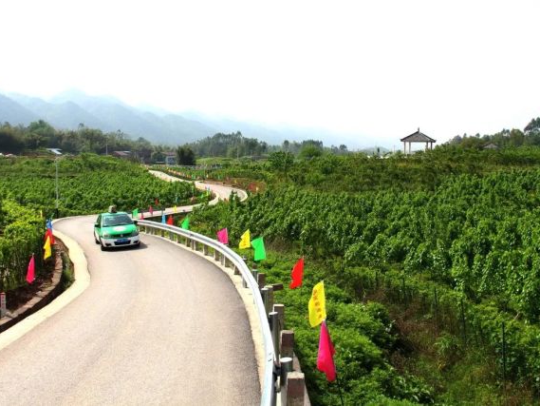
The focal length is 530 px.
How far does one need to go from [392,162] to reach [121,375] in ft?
148

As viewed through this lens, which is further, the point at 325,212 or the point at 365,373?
the point at 325,212

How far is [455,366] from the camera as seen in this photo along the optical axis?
1162 cm

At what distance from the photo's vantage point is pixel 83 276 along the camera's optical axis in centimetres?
1670

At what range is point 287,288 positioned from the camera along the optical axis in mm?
14017

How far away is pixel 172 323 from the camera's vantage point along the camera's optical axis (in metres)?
10.9

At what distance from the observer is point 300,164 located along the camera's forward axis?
61.1m

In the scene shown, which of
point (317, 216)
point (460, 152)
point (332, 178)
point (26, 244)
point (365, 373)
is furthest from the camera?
point (460, 152)

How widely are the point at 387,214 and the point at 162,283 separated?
13.9 metres

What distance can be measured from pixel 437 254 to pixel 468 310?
3786 millimetres

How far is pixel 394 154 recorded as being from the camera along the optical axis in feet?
191

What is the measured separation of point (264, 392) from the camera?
5816 mm

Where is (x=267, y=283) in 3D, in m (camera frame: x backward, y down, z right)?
(-14.59, 2.20, -0.08)

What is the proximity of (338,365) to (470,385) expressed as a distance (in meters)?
3.46

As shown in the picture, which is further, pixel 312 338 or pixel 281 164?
pixel 281 164

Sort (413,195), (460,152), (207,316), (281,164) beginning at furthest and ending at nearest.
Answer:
(281,164)
(460,152)
(413,195)
(207,316)

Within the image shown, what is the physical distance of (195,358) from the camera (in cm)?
878

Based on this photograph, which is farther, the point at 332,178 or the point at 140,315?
the point at 332,178

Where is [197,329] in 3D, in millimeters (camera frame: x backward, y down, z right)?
(-10464, 2471, -1412)

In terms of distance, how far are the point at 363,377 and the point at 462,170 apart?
39.8 metres

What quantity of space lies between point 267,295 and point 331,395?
7.24 feet

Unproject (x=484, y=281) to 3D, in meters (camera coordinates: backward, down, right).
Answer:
(-15.40, 2.27, 6.17)

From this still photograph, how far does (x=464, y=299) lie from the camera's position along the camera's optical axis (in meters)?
14.6
